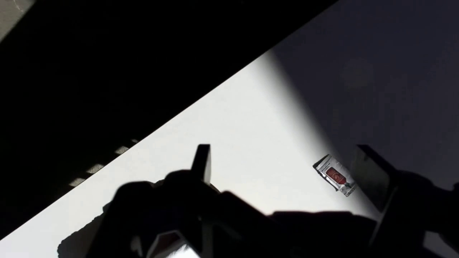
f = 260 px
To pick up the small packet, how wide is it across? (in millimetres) I'd say 38 mm.
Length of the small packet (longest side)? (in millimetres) 79 mm end to end.
